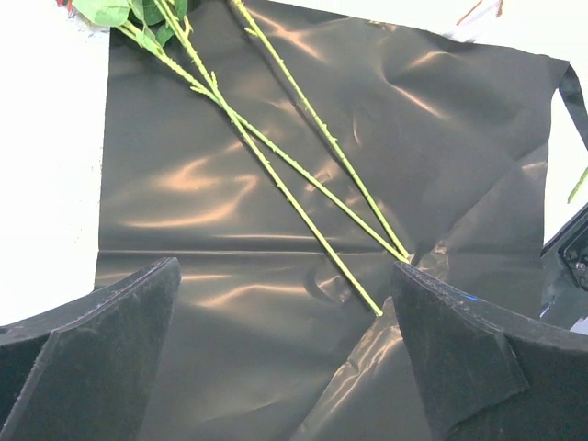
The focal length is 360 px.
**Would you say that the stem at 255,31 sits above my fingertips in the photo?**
yes

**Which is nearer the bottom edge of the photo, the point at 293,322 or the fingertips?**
the point at 293,322

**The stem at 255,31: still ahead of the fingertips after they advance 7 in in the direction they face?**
yes

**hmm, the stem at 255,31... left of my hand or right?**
left

